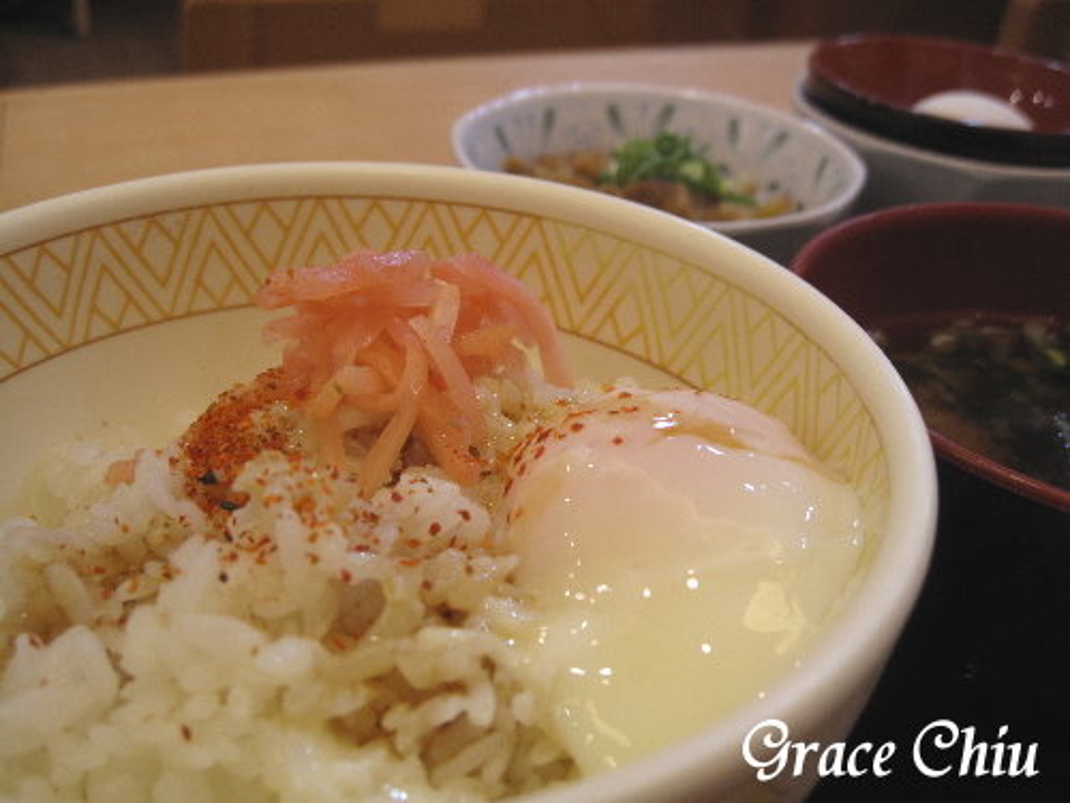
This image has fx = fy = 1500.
Q1. The poached egg seen at (x=668, y=564) — how wide is it in reality?
A1. about 5.3 cm

Q2. Depth estimate for the poached egg seen at (x=668, y=564), please.
A2. about 20.1 cm

